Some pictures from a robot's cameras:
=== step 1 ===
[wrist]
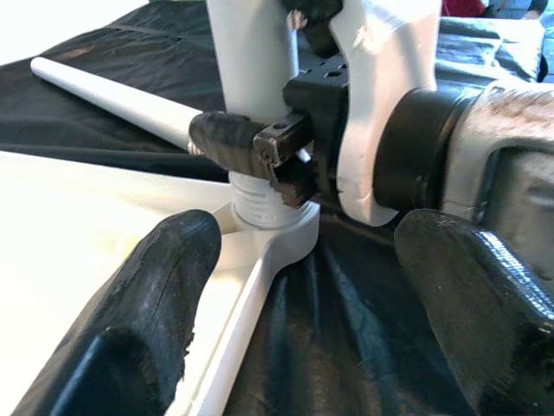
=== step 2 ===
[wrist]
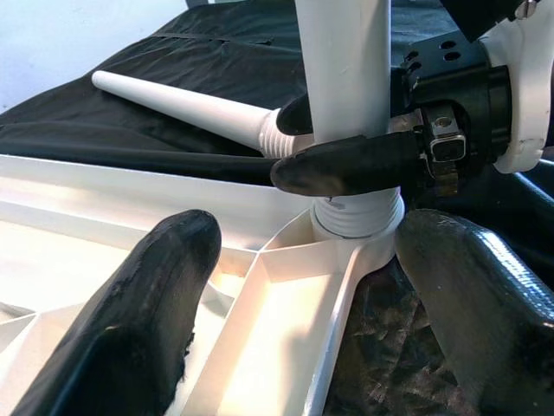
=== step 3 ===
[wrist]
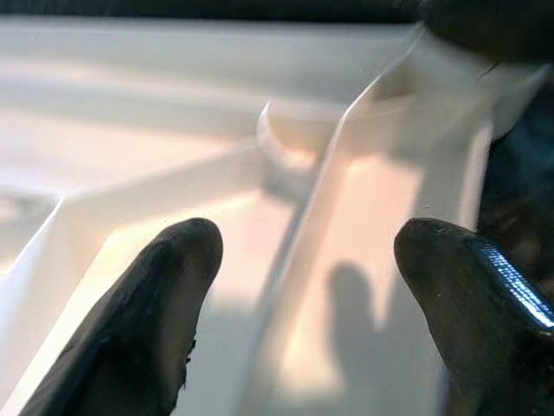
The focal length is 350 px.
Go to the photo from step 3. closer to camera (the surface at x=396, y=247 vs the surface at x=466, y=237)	The surface at x=466, y=237
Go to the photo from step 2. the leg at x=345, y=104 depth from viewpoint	14.1 cm
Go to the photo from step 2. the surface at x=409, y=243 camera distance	9.6 cm
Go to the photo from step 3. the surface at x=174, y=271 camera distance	7.2 cm
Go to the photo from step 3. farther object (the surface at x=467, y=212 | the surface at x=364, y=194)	The surface at x=364, y=194
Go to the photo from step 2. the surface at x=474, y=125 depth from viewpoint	12.9 cm
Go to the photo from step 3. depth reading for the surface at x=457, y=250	7.3 cm
